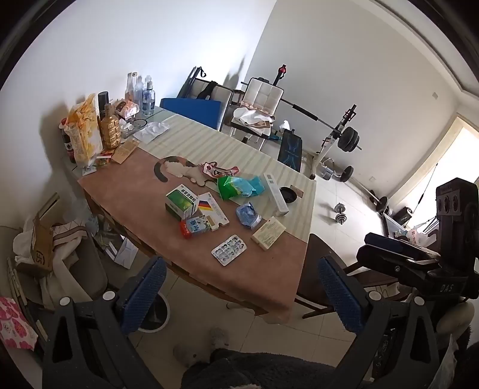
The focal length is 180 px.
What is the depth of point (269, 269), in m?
0.590
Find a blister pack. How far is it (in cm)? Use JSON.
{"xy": [229, 249], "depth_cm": 58.9}
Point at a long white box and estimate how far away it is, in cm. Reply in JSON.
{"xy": [276, 194], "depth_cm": 77.0}
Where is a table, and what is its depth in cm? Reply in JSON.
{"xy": [269, 287], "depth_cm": 55.1}
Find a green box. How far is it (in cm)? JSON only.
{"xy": [181, 201], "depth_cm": 55.6}
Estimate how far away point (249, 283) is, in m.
0.541
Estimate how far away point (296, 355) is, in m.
0.968
